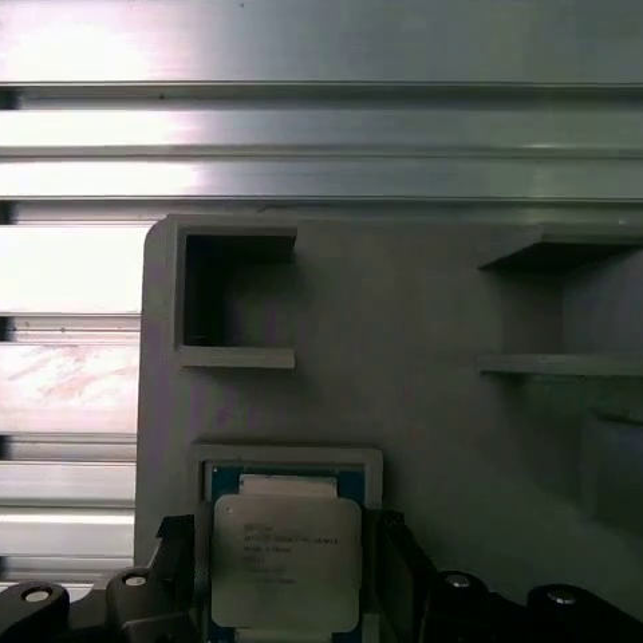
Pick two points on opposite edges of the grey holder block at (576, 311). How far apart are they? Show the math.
True size: about 3.7 cm
Opposite edges: (576, 374), (578, 228)
Size in pixels = sqrt((578 - 576)^2 + (374 - 228)^2) = 146 px
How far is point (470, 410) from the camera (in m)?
0.168
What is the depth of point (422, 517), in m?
0.166
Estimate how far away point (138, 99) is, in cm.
18.2
